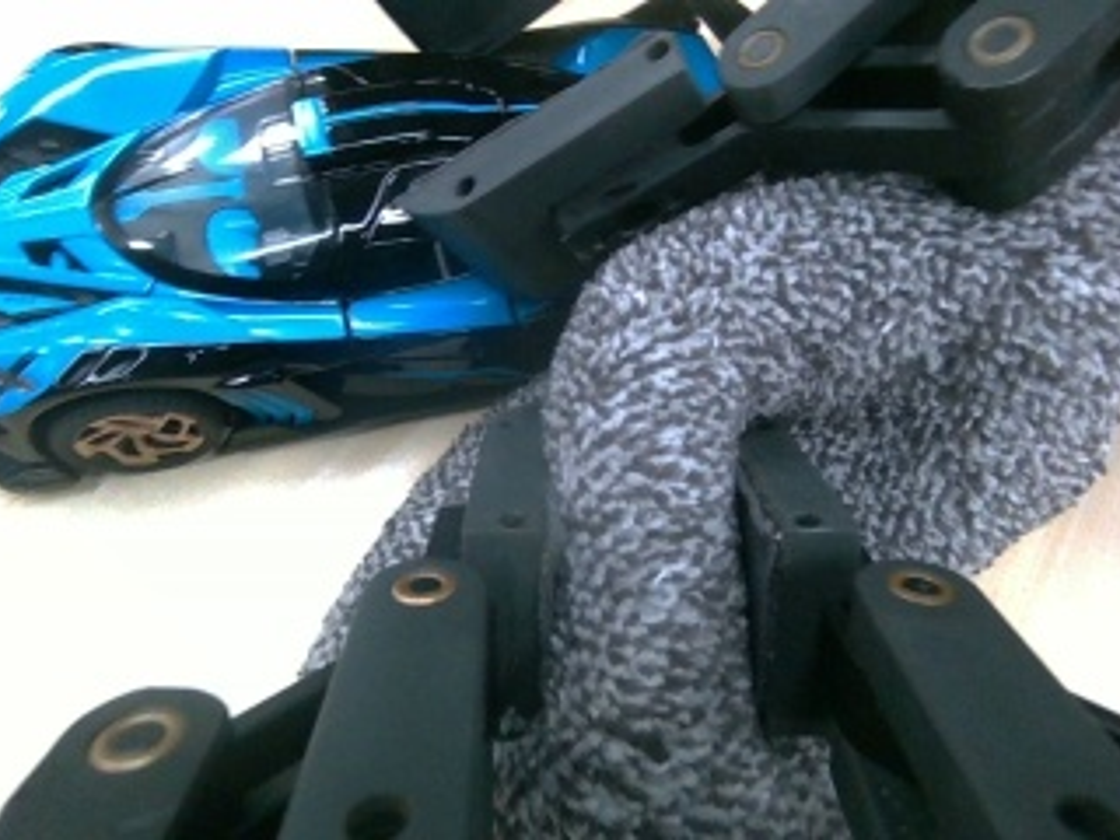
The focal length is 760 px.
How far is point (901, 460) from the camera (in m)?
0.083
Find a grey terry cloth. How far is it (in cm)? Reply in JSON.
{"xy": [862, 309], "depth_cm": 7.5}
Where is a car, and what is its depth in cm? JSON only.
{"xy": [166, 288], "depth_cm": 10.5}
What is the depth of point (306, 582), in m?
0.114
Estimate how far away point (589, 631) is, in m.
0.066
